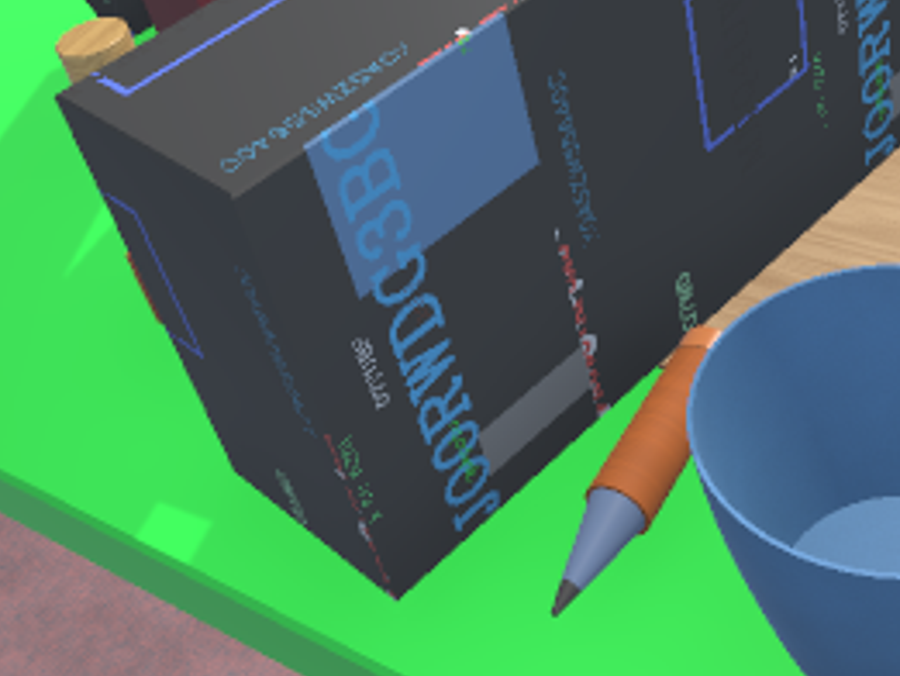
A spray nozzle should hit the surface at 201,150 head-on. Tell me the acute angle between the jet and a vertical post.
around 0 deg
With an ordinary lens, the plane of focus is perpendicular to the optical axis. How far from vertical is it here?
around 41 deg
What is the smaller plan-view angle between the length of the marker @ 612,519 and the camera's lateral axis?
around 58 deg
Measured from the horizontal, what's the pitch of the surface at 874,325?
around 82 deg
